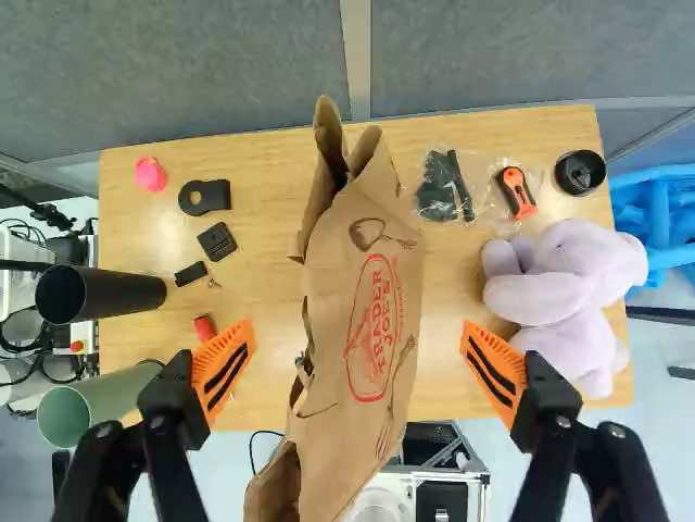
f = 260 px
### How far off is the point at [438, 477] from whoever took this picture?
62.8 centimeters

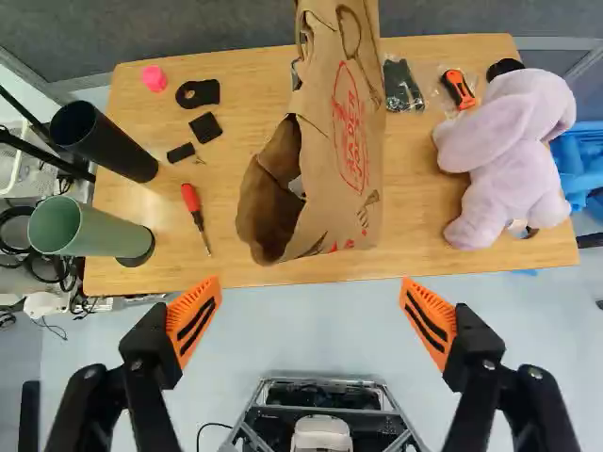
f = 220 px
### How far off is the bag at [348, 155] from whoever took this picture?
31.5 centimeters

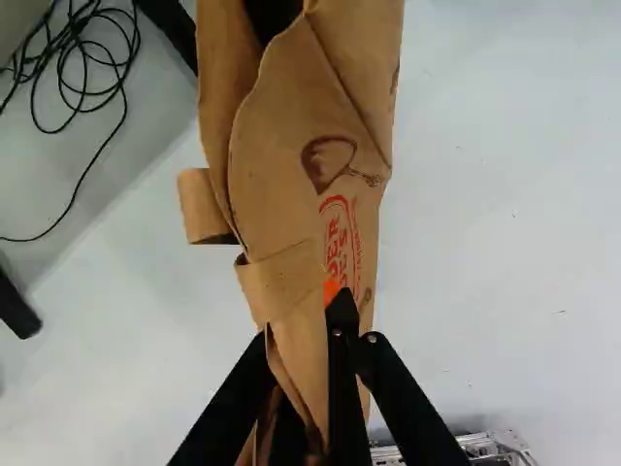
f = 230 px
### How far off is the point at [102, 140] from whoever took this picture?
58.7 centimeters

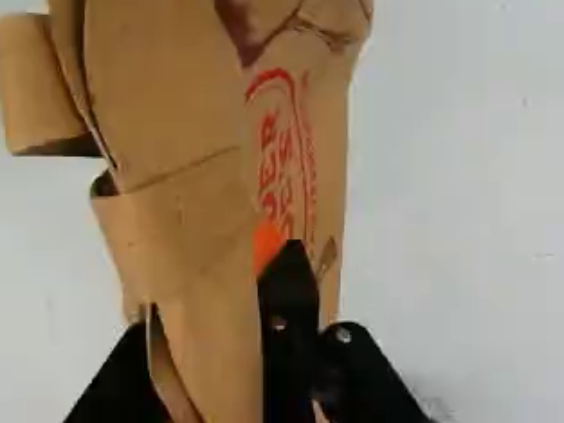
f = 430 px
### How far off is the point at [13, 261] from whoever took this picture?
69.7 centimeters

